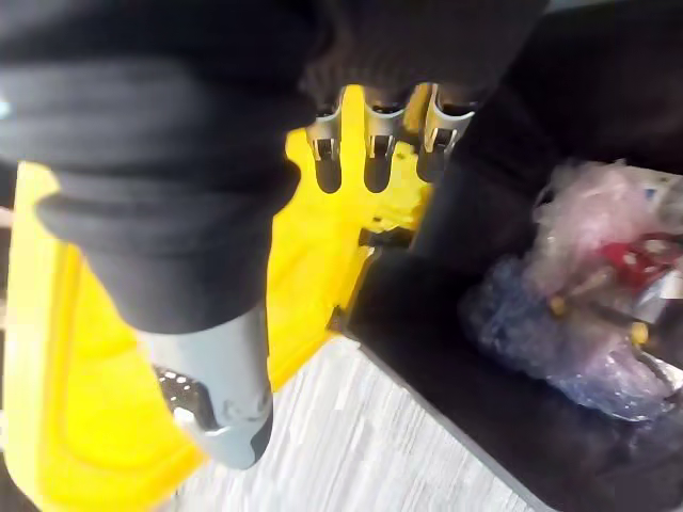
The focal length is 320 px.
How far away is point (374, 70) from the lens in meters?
0.06

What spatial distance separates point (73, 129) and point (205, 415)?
6.1 centimetres

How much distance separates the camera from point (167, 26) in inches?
1.40

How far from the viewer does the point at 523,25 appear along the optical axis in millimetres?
61

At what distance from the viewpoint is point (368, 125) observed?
147 mm

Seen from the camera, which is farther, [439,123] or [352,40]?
[439,123]

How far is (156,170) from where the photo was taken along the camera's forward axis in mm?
44

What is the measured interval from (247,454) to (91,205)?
0.229 feet

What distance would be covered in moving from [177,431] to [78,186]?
0.575 feet

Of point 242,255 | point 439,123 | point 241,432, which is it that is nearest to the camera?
point 242,255

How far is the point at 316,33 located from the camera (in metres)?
0.05

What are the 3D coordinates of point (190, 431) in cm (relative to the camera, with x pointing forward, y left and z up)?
(7.6, 3.3, -3.8)

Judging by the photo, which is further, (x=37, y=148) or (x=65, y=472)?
(x=65, y=472)

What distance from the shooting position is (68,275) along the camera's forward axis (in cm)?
10.4

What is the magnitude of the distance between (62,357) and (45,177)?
2.59 inches

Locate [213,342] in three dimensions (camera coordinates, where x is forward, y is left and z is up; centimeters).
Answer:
(6.5, 2.4, -1.5)

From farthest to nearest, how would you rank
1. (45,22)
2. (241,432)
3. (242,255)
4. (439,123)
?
(439,123) → (241,432) → (242,255) → (45,22)

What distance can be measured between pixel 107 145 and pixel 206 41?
0.02 m

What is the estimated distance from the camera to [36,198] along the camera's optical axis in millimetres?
87

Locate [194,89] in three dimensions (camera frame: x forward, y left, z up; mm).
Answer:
(40, 17, 22)

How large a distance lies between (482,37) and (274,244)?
6.50 inches

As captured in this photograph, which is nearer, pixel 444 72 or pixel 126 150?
pixel 126 150

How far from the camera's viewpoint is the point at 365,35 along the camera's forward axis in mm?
52
